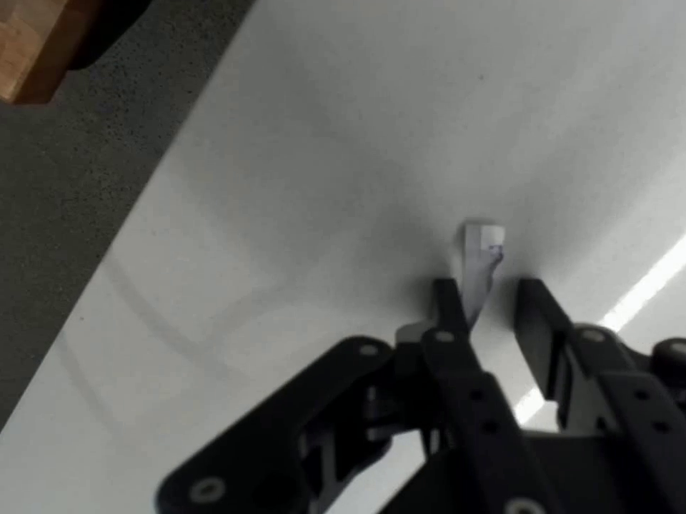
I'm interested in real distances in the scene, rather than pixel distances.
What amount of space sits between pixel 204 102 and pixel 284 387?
0.095 meters

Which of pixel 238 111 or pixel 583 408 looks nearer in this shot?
pixel 583 408

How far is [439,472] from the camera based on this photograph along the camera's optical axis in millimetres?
85

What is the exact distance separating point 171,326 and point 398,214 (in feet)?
0.288

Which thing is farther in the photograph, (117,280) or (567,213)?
(117,280)

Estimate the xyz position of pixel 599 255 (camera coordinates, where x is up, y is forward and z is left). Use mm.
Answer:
(0, 158, -80)

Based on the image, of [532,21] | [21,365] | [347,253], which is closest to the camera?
[532,21]

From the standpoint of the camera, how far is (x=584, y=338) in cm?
12.1

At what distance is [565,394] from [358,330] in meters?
0.073

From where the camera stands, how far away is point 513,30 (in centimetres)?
14.3

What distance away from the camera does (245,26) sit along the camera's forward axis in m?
0.153

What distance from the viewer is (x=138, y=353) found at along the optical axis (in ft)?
0.628

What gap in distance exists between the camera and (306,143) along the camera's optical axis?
160mm

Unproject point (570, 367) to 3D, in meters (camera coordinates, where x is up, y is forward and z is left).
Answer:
(-0.025, 0.117, -0.052)

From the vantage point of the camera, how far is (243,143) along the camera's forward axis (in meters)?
0.163

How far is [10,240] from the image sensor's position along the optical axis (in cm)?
118.3

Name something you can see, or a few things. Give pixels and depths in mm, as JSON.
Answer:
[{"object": "small white paper", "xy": [481, 260], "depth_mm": 163}]
